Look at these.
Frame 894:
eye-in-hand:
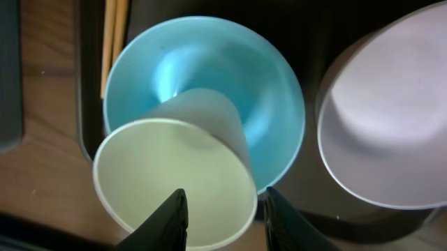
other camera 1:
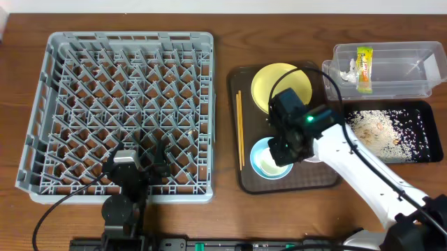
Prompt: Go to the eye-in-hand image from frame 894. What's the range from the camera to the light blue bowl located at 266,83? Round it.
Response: 16 cm

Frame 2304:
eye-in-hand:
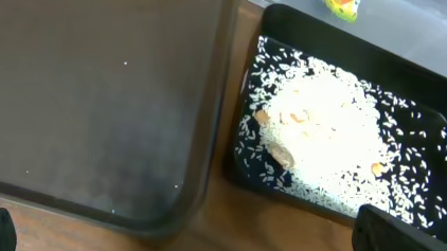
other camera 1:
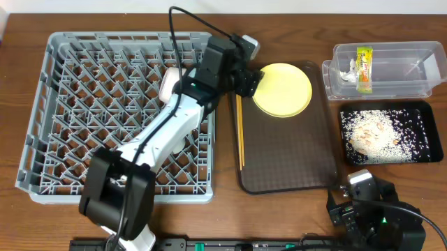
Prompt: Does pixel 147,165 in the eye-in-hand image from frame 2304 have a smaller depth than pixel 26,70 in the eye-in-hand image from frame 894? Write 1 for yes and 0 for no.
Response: 0

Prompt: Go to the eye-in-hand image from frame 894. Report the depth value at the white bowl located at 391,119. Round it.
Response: 17 cm

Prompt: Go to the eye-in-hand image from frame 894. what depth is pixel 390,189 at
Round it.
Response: 15 cm

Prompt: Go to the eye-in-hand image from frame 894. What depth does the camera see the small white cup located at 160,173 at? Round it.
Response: 14 cm

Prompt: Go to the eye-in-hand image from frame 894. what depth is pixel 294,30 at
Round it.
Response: 16 cm

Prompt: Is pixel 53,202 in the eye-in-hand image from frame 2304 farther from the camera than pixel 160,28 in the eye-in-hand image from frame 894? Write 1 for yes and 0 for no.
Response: 1

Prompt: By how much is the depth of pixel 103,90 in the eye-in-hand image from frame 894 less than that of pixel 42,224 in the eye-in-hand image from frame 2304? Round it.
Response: 5 cm

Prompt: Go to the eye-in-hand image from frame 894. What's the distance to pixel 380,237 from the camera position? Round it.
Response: 21 cm

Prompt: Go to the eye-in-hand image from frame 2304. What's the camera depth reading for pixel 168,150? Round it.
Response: 28 cm

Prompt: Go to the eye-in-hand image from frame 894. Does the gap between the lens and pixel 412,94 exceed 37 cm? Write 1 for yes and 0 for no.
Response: 0

